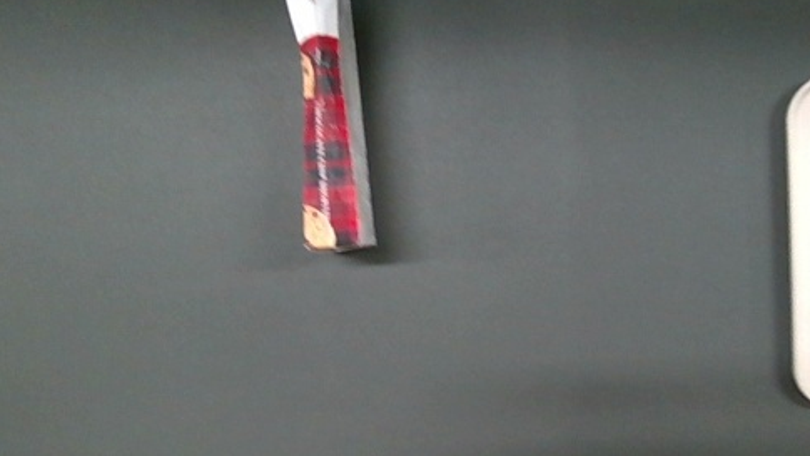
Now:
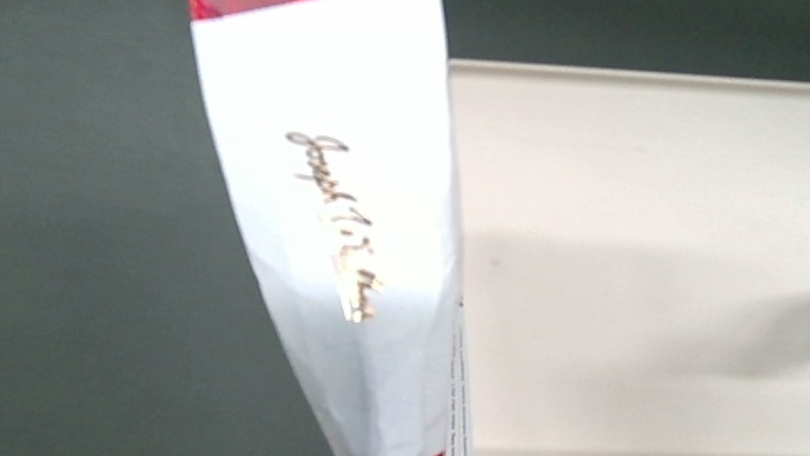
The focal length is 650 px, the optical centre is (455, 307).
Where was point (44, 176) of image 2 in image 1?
[503, 215]
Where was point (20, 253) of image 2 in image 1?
[488, 279]
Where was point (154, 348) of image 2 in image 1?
[598, 342]
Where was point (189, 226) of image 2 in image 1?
[619, 240]
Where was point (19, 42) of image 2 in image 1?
[478, 114]
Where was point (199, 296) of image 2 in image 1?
[631, 296]
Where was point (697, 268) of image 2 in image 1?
out of view
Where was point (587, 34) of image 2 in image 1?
out of view
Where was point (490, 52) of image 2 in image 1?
out of view
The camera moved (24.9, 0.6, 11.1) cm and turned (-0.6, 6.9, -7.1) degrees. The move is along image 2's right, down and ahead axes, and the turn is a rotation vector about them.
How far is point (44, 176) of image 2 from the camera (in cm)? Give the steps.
In image 1: (503, 215)
Lens distortion: small
With the camera's turn undone = (503, 215) rotated by (0.6, -6.9, 7.1) degrees = (436, 210)
Parallax in x = 436 - 44 = 392 px
Pixels from centre = 436 - 455 = -19 px
Depth = (focal length · move right - pixels from centre · move ahead) / parallax = (650 · 24.9 - (-19) · 11.1) / 392 = (16185 - (-210.9)) / 392 = 16395.9 / 392 = 41.8 cm
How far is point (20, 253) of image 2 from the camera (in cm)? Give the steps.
In image 1: (488, 279)
Lens distortion: small
With the camera's turn undone = (488, 279) rotated by (0.6, -6.9, 7.1) degrees = (413, 272)
Parallax in x = 413 - 20 = 393 px
Pixels from centre = 413 - 455 = -42 px
Depth = (focal length · move right - pixels from centre · move ahead) / parallax = (650 · 24.9 - (-42) · 11.1) / 393 = (16185 - (-466.2)) / 393 = 16651.2 / 393 = 42.4 cm
